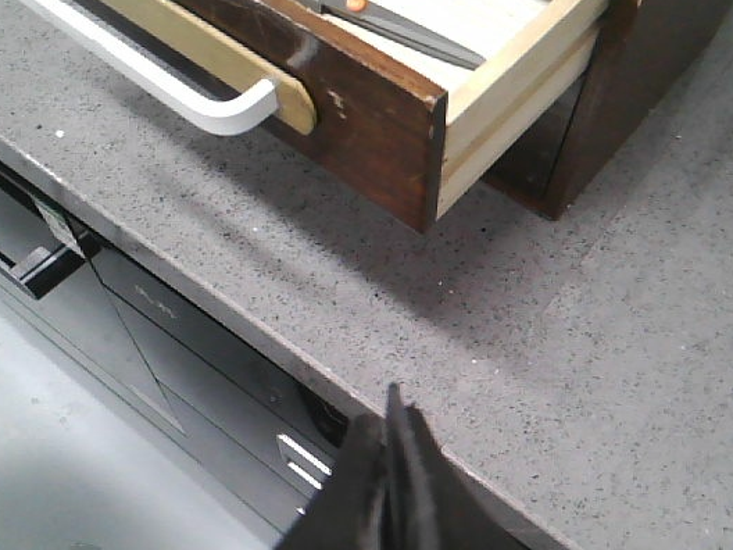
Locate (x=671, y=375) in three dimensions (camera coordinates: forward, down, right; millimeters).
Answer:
(382, 56, 171)

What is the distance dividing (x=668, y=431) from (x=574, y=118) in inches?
6.90

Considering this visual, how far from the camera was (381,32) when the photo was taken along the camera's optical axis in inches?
13.89

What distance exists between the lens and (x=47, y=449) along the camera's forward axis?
124.2cm

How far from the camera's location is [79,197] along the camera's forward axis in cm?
45.3

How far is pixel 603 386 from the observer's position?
0.378 meters

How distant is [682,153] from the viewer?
47.7 cm

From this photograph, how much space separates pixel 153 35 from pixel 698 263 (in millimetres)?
342

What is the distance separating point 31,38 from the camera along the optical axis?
535 millimetres

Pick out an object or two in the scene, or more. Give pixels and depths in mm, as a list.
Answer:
- drawer (396, 128): 253 mm
- grey speckled counter (632, 352): 391 mm

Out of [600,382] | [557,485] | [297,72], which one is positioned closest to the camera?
[297,72]

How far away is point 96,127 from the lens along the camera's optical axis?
0.485 m

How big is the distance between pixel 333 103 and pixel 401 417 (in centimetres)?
18.6

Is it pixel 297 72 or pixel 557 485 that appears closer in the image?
pixel 297 72

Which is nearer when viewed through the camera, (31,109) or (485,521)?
(485,521)

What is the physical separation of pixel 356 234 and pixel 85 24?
0.634 ft

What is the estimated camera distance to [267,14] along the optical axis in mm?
261

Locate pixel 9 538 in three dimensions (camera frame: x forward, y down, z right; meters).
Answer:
(1.158, 0.439, -0.596)
